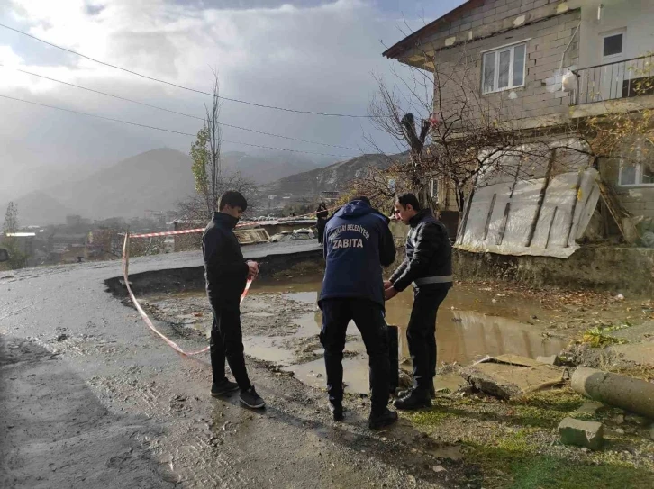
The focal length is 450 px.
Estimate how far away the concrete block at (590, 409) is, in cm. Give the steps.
Endpoints: (574, 411), (603, 408)
Actual size ≈ 21.7 cm
Size in pixels = √((603 - 574)² + (411 - 408)²) = 29 px
Distance = focal length × actual size / size in pixels = 450 × 21.7 / 29 = 336.7 cm
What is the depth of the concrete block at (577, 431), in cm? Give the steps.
Endpoints: (557, 430), (603, 437)
Actual size ≈ 28.2 cm
Size in pixels = √((603 - 557)² + (437 - 430)²) = 47 px
Distance = focal length × actual size / size in pixels = 450 × 28.2 / 47 = 270.0 cm
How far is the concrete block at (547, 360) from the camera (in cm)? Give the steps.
Endpoints: (536, 360), (558, 358)
Actual size ≈ 25.4 cm
Size in pixels = √((558 - 536)² + (360 - 358)²) = 22 px
Distance = focal length × actual size / size in pixels = 450 × 25.4 / 22 = 519.5 cm
